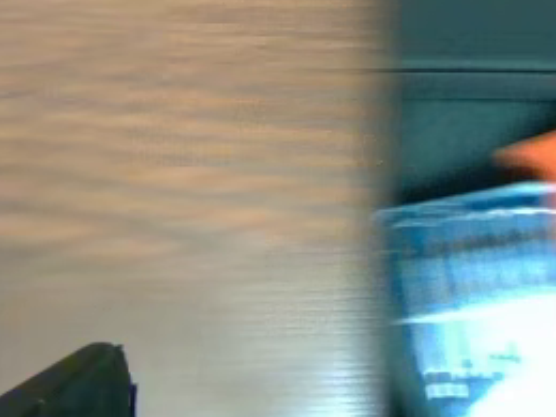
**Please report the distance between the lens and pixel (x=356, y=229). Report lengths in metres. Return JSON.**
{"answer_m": 0.301}

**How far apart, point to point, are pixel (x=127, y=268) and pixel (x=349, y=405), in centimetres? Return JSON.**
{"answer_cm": 11.3}

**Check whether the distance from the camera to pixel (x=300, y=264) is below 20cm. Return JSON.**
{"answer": false}

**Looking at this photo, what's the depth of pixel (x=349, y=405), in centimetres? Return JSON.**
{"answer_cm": 30.5}

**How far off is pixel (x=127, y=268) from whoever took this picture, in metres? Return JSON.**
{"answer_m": 0.321}

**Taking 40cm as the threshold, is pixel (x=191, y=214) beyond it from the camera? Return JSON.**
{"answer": false}

